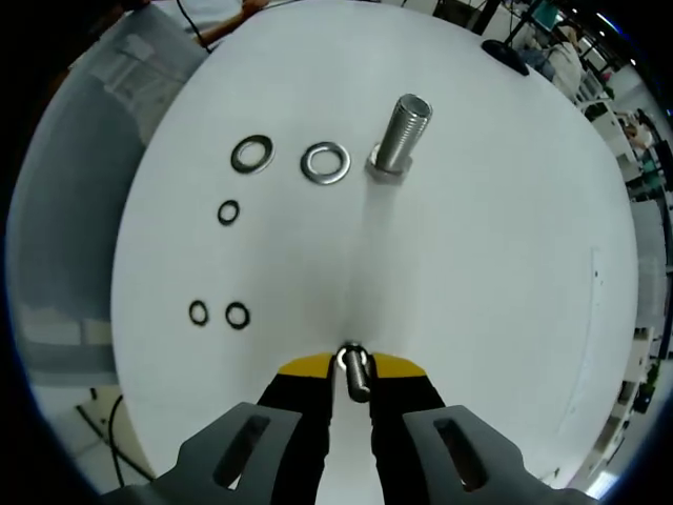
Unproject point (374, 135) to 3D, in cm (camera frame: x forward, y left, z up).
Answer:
(15.5, -2.3, 9.5)

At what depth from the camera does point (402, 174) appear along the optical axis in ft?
0.460

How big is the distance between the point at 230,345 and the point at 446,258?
0.161 m

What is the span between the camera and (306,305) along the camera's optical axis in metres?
0.136

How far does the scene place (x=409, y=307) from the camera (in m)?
0.140

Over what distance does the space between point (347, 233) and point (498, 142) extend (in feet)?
0.612

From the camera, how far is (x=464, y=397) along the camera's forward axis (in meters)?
0.134

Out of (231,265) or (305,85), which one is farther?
(305,85)

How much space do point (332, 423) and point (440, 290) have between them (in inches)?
4.78

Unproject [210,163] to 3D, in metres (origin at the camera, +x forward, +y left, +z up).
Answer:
(0.144, 0.107, 0.075)

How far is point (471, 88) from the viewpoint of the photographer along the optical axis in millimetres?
174

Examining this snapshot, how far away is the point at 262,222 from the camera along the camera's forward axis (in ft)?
0.463

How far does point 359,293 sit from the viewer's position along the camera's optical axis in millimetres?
139

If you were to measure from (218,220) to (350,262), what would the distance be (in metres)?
0.098

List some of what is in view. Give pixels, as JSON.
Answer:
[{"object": "small bolt", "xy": [357, 370]}]

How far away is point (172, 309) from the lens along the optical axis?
0.129 m

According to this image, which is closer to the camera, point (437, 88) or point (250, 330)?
point (250, 330)
